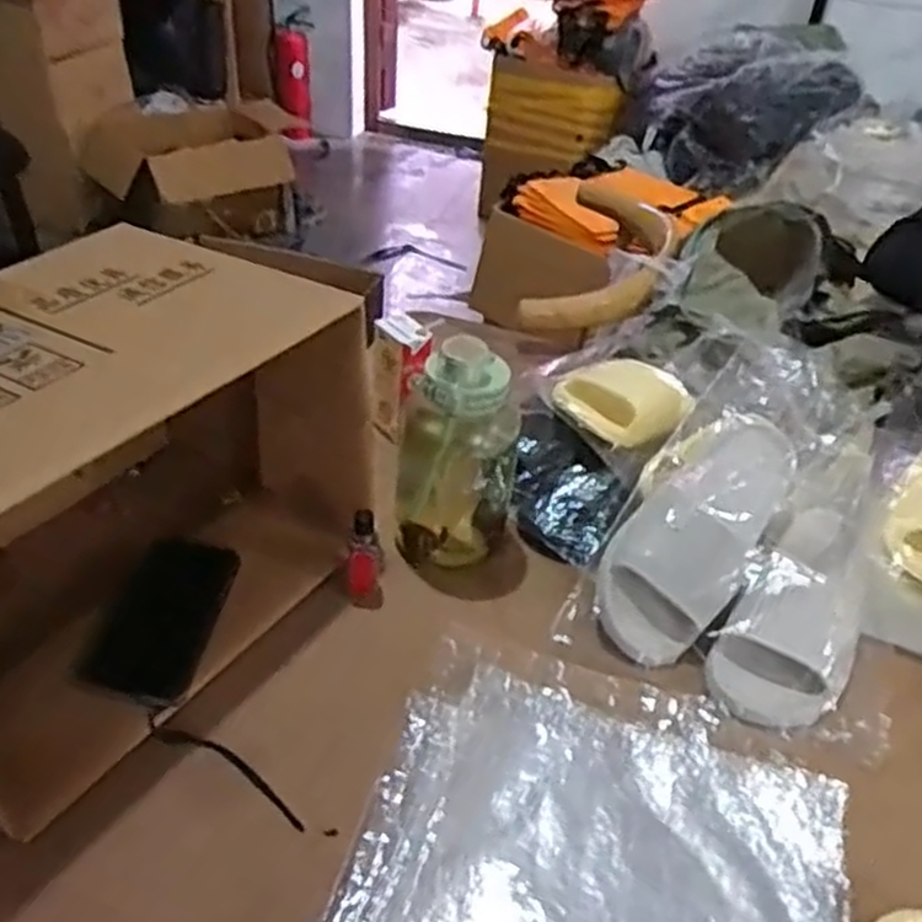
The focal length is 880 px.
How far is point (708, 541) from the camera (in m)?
0.779
